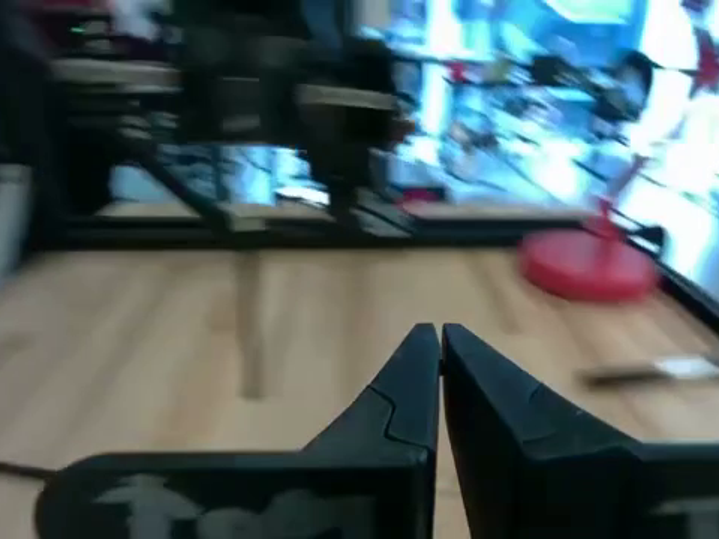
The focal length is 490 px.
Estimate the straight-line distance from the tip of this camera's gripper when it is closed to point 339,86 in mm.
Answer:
217

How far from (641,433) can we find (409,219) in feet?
1.336

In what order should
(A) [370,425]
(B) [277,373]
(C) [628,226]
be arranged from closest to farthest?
(A) [370,425], (B) [277,373], (C) [628,226]

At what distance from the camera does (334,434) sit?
62 millimetres

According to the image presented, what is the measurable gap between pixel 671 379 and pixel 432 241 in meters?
0.322

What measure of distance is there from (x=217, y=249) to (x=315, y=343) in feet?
0.830

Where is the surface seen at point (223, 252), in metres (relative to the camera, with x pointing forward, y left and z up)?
(0.627, 0.168, 0.022)

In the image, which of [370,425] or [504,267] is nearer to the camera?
[370,425]

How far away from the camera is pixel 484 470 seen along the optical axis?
7.5 centimetres

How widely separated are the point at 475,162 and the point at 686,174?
5.819 ft

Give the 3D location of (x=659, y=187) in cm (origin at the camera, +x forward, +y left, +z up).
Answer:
(378.6, -246.2, 67.0)

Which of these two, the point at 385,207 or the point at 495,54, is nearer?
the point at 385,207

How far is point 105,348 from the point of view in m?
0.439

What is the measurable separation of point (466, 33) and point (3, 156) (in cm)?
400.5

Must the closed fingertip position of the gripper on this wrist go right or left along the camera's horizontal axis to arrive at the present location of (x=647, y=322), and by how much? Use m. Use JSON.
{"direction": "right", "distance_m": 0.265}

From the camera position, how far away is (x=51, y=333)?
0.463 m

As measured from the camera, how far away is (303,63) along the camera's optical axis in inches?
10.66

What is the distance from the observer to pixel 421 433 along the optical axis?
2.42 inches

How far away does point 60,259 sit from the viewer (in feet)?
1.990

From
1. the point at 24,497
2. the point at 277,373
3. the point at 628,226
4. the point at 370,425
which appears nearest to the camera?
the point at 370,425

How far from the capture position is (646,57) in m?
4.084

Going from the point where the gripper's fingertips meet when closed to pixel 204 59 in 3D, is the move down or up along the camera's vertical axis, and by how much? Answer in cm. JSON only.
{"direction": "up", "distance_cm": 12.5}

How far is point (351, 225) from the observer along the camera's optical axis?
62.7 centimetres

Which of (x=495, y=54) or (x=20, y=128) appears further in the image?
(x=495, y=54)

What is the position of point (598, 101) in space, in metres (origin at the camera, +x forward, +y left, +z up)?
(4.180, -2.142, 1.512)

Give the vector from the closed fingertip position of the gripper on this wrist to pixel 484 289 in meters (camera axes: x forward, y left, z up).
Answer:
(0.418, -0.118, -0.004)

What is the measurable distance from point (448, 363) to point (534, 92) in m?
4.540
